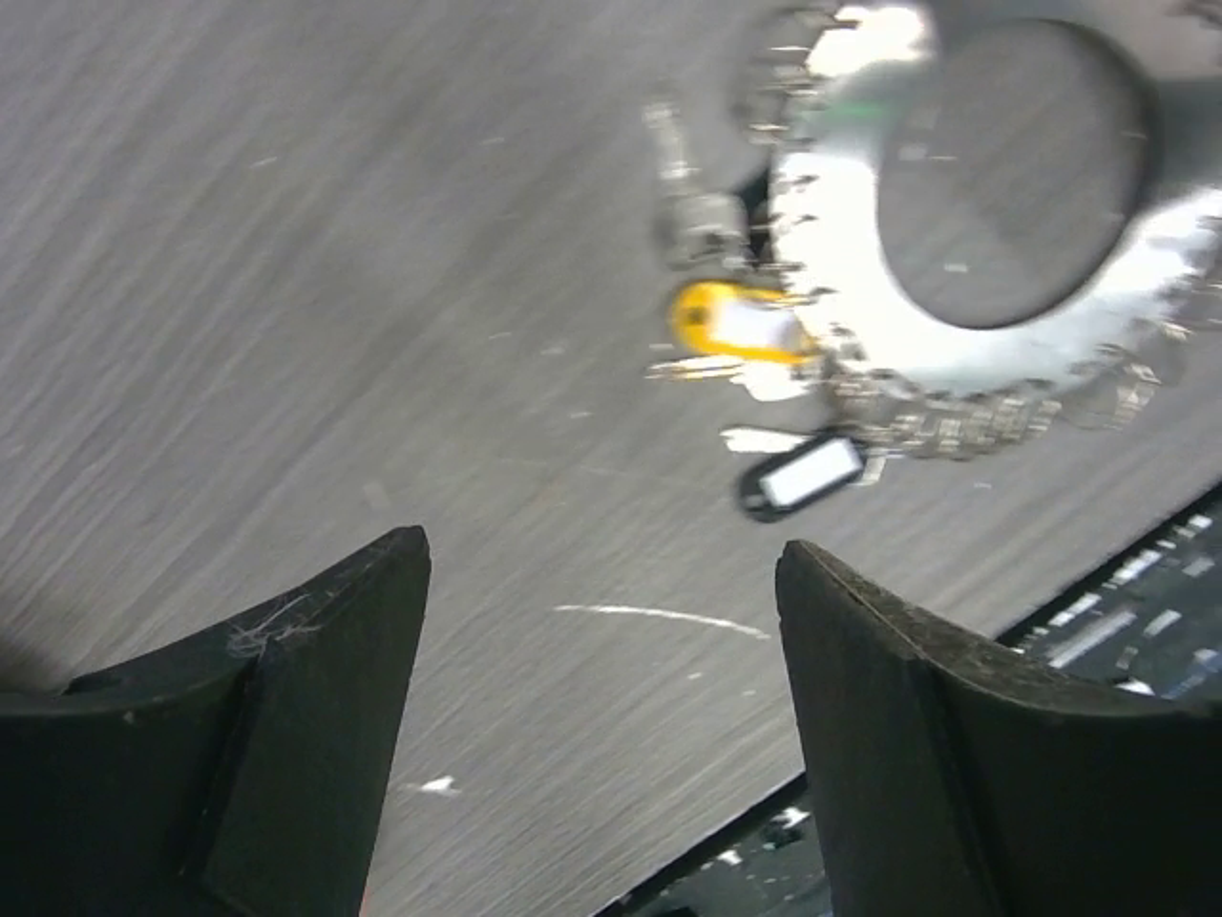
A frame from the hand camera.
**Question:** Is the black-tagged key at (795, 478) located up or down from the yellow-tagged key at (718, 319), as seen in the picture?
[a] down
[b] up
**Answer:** a

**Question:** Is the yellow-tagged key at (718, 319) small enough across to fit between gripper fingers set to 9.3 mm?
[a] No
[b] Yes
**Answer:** a

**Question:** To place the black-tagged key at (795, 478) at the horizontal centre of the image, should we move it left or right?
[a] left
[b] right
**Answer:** a

